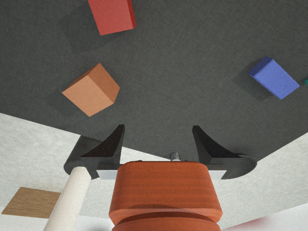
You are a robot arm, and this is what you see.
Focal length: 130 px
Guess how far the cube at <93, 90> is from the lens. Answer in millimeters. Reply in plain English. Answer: From the lens, the cube at <93, 90> is about 161 millimeters away.
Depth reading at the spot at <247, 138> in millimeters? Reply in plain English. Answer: The camera is separated from the spot at <247, 138> by 287 millimeters.
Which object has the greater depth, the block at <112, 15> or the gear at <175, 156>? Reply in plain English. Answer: As for the block at <112, 15> and the gear at <175, 156>, the farther away is the gear.
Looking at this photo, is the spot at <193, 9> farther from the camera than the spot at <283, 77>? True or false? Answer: False.
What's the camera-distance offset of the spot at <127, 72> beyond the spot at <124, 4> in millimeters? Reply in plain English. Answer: The extra depth of the spot at <127, 72> over the spot at <124, 4> is 73 millimeters.
